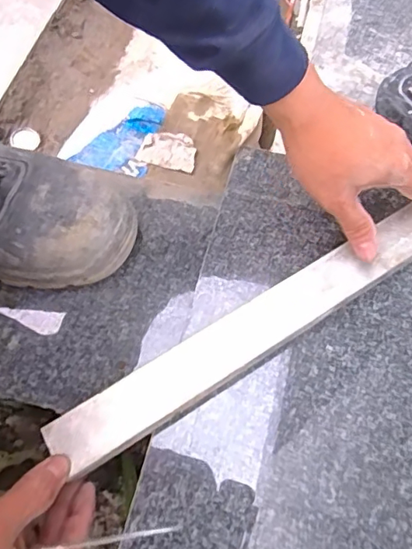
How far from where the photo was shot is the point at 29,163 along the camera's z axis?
42.9 centimetres

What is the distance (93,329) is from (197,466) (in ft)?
0.449

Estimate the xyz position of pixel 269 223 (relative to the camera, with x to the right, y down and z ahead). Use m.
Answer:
(0.056, -0.047, 0.452)

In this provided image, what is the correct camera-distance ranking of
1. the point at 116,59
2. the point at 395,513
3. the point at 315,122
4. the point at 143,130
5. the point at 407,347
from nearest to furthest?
the point at 315,122
the point at 395,513
the point at 407,347
the point at 143,130
the point at 116,59

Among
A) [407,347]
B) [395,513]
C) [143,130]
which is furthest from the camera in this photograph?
[143,130]

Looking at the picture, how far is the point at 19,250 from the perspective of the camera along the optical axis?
409 millimetres

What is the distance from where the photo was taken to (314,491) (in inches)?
14.83

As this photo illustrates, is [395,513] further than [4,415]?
No

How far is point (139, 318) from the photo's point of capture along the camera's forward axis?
1.463 ft

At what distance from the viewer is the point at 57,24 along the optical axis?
192.1 centimetres

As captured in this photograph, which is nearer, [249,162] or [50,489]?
[50,489]

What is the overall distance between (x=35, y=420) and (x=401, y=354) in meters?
0.317

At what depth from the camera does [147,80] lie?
6.158ft

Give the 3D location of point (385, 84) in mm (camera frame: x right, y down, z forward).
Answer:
(179, -191, 484)

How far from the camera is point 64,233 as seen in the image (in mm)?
401

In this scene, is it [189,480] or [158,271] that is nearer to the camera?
[189,480]

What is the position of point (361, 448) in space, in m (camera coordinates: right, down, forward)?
(0.113, 0.123, 0.385)

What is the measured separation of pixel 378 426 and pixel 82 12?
196.7cm

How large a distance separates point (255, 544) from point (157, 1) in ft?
1.133

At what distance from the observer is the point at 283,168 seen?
0.475 m

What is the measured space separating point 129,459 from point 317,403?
0.183 metres

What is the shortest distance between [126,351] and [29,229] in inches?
4.78

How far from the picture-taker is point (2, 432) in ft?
1.608
